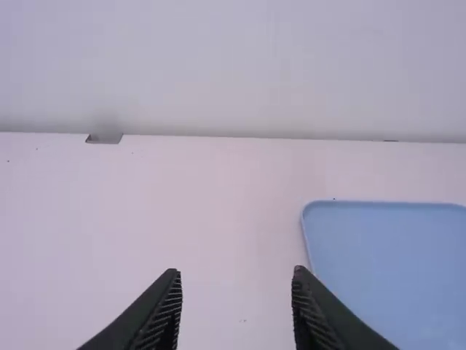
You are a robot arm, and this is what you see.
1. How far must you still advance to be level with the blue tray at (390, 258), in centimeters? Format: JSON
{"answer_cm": 21.9}
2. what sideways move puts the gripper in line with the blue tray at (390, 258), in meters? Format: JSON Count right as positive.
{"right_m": 0.204}
